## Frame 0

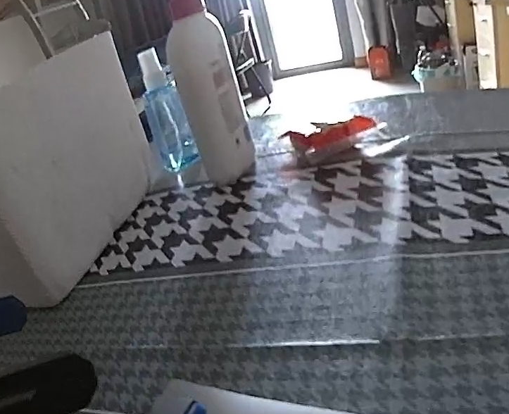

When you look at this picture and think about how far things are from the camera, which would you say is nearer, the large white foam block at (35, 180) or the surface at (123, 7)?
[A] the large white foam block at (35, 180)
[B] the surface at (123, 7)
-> A
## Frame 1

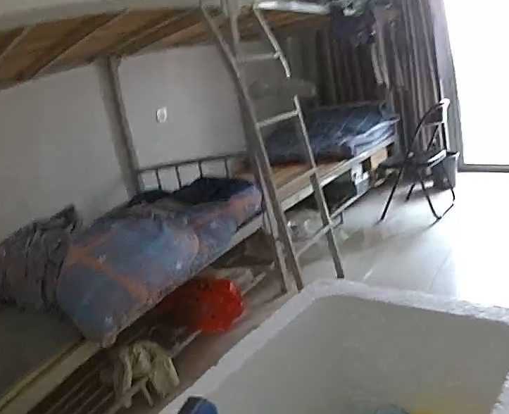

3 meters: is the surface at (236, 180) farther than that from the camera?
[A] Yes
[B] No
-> B
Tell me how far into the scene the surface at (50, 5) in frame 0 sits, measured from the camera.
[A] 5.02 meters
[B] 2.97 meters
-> B
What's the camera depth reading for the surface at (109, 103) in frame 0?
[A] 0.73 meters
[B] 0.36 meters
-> B
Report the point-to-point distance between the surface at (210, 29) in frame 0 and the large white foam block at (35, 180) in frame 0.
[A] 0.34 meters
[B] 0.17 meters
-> B
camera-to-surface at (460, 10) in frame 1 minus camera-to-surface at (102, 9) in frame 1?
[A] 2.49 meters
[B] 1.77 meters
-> B
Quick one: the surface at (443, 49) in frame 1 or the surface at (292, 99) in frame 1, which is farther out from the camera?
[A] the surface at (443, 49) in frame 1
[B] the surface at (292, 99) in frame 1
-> A
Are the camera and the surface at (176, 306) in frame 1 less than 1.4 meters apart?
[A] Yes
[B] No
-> B
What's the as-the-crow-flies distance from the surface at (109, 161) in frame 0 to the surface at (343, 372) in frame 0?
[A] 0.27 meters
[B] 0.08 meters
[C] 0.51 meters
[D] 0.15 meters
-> A
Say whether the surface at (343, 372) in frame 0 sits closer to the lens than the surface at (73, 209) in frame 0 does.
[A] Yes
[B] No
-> A
